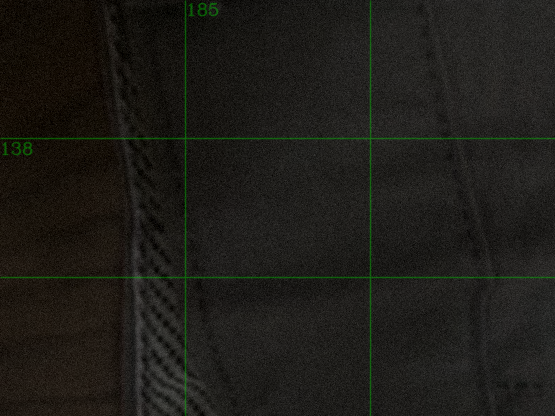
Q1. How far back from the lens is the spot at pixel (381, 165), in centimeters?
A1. 13.0 cm

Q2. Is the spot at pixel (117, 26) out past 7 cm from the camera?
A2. yes

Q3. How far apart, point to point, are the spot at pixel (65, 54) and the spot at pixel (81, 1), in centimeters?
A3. 0.7 cm

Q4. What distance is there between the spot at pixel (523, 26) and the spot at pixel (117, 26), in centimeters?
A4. 5.5 cm

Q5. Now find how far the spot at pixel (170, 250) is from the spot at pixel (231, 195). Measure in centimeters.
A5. 1.2 cm

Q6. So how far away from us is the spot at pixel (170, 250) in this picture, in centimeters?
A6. 13.2 cm

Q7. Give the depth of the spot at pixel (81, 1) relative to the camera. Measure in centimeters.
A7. 12.5 cm

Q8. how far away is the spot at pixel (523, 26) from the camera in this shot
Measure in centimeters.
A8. 12.6 cm

